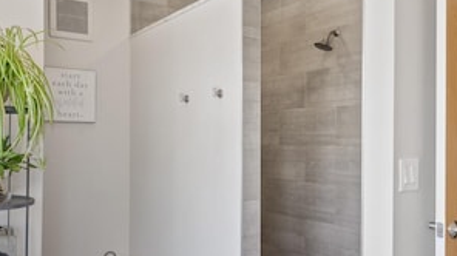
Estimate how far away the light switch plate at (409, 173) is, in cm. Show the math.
Opposite edges: (408, 157), (408, 191)
Real size ≈ 13.1 cm
Apparent size = 191 - 157 = 34 px
Focal length ≈ 460 px
Distance from the camera = focal length × real size / apparent size = 460 × 13.1 / 34 = 177.2 cm
